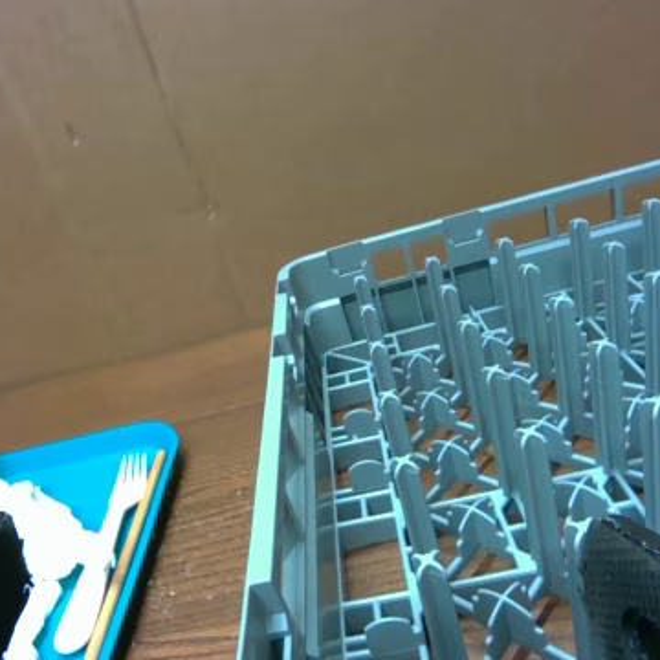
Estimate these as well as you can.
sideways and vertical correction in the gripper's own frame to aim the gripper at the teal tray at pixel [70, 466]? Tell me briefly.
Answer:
Move 19.5 cm to the left and 23.7 cm down.
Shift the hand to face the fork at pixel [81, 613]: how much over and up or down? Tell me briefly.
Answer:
12.7 cm to the left and 21.6 cm down.
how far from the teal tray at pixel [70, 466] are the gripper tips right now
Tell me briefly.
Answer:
It measures 44.7 cm.
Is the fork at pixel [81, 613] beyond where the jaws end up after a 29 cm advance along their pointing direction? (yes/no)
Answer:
No.
